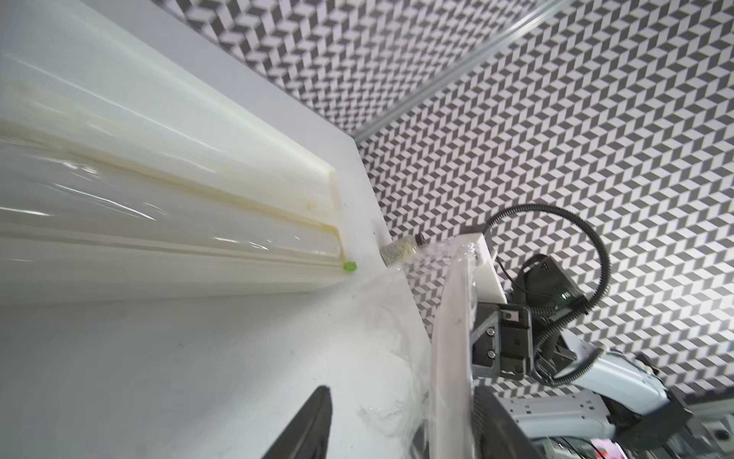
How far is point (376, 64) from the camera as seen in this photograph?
650 millimetres

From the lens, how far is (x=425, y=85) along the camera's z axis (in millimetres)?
777

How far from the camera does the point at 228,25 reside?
1.430 feet

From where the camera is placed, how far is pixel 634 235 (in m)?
0.619

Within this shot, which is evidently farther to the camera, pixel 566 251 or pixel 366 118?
pixel 366 118

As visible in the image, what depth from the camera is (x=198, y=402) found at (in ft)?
0.756

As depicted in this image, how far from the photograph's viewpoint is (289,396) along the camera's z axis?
313 millimetres

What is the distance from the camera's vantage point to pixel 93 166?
21.0cm

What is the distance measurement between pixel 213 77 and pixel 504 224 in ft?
2.396

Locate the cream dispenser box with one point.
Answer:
(159, 191)

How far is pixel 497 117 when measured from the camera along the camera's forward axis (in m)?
0.723

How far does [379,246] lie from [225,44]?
53.6cm

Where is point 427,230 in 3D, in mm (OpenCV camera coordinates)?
(169, -11, 810)

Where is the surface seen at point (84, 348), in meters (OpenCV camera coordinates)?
(-0.206, 0.075, 0.182)

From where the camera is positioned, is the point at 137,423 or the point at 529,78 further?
the point at 529,78

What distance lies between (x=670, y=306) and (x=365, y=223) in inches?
29.81

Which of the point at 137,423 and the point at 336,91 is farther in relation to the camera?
the point at 336,91

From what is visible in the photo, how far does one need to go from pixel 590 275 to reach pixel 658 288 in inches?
5.51
